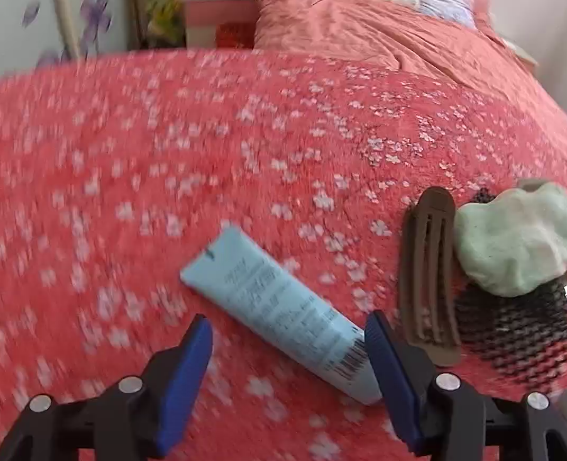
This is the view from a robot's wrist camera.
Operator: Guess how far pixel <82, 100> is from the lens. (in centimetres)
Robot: 25.0 centimetres
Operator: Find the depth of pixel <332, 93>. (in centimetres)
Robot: 27.2 centimetres
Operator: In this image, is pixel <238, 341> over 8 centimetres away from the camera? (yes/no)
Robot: Yes
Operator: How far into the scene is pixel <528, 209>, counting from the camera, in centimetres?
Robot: 16.4 centimetres
